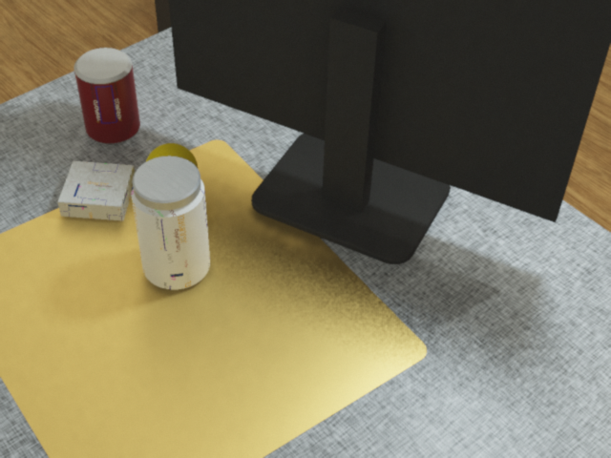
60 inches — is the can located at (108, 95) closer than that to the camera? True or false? True.
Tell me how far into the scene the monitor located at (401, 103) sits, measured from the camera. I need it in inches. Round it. Seen from the camera, the monitor located at (401, 103) lies at a depth of 43 inches.
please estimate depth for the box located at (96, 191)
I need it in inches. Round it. The box located at (96, 191) appears at a camera distance of 47 inches.
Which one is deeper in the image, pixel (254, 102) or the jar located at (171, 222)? Of the jar located at (171, 222) and pixel (254, 102), the one with the larger depth is pixel (254, 102).
